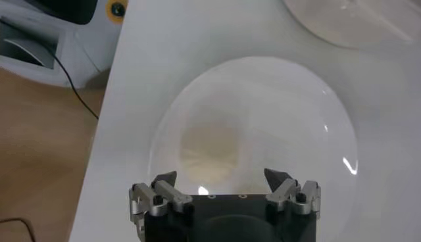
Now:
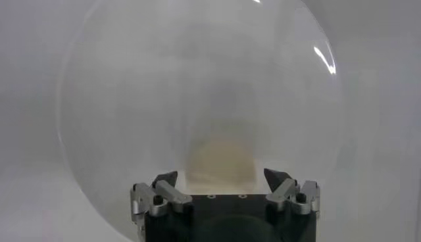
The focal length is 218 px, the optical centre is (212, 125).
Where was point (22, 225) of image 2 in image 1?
[105, 228]
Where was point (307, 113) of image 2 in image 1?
[327, 177]
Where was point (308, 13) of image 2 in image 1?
[340, 103]
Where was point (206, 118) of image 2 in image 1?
[247, 170]
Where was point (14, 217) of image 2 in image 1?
[102, 222]
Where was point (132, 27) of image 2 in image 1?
[207, 99]
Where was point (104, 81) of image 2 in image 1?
[181, 136]
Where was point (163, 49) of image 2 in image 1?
[225, 116]
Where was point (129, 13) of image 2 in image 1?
[208, 90]
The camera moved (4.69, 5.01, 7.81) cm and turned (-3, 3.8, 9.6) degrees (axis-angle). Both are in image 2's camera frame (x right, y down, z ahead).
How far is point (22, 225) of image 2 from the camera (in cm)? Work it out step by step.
Same point in image 1: (105, 228)
Lens distortion: small
Corrected for the turn = (105, 228) rotated by (3, -3.8, -9.6) degrees = (108, 235)
Disparity in x = 108 - 22 = 86 px
Pixels from centre = 108 - 212 = -104 px
Depth = (focal length * move right - pixels from centre * move ahead) / disparity = (218 * 4.69 - (-104) * 7.81) / 86 = (1022.42 - (-812.24)) / 86 = 1834.66 / 86 = 21.3 cm
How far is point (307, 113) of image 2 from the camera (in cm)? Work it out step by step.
Same point in image 1: (327, 177)
Lens distortion: small
Corrected for the turn = (327, 177) rotated by (3, -3.8, -9.6) degrees = (314, 146)
Disparity in y = 146 - 113 = 33 px
Pixels from centre = 146 - 125 = 21 px
Depth = (focal length * move down - pixels from centre * move ahead) / disparity = (218 * 5.01 - 21 * 7.81) / 33 = (1092.18 - 164.01) / 33 = 928.17 / 33 = 28.1 cm
